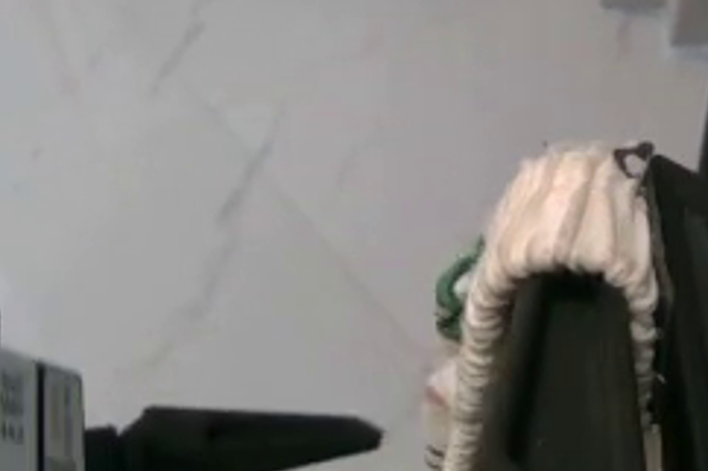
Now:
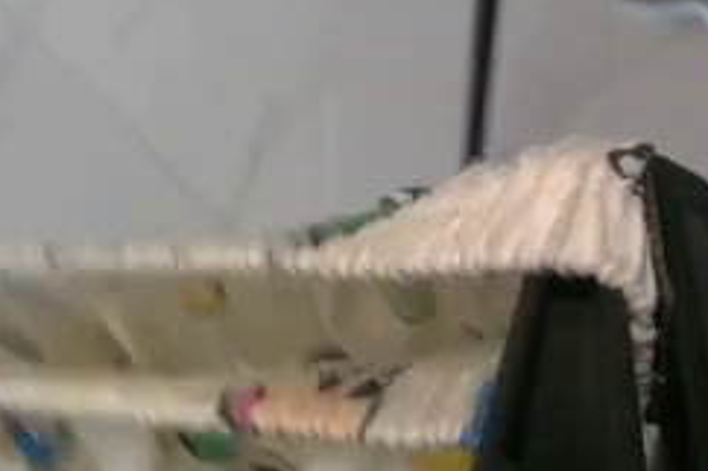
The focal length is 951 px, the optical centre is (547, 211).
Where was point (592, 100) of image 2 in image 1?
out of view
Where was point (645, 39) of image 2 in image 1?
out of view
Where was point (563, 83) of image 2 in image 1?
out of view
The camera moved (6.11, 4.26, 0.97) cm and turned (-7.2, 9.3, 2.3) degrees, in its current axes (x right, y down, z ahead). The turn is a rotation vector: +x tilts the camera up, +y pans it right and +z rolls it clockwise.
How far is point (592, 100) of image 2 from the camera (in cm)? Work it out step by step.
In image 1: out of view, so can't triangulate
Depth by eye ≈ 144.1 cm
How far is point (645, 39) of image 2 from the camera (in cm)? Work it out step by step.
In image 1: out of view, so can't triangulate
Depth by eye ≈ 153.7 cm
